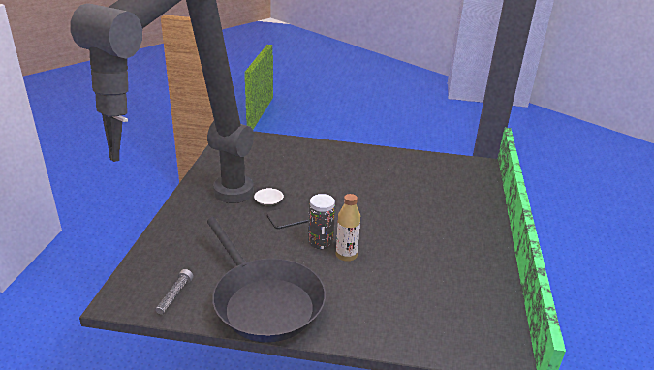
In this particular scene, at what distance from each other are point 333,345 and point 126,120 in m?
0.604

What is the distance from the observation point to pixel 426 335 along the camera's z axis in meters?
1.204

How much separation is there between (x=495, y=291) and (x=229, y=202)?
0.743 metres

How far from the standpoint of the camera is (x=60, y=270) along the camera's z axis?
2.436 meters

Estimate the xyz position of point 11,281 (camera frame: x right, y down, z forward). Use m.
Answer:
(-1.275, 0.390, 2.351)

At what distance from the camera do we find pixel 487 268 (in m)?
1.400

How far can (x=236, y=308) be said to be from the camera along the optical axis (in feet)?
4.094

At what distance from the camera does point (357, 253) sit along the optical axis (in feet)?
4.637

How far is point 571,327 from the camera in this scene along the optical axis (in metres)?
2.254

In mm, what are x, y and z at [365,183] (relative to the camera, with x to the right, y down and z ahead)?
(116, -4, 1720)

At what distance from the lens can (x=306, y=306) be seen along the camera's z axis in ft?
4.135

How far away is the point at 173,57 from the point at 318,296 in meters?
1.664

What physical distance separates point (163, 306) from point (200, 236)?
27.8 centimetres

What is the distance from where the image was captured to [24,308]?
2.243 meters

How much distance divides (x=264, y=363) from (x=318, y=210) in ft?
2.986

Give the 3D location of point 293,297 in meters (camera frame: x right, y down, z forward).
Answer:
(-0.076, 0.252, 1.282)

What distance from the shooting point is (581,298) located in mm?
2402

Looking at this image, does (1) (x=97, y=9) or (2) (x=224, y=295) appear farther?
(2) (x=224, y=295)

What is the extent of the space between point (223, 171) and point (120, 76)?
0.527 meters
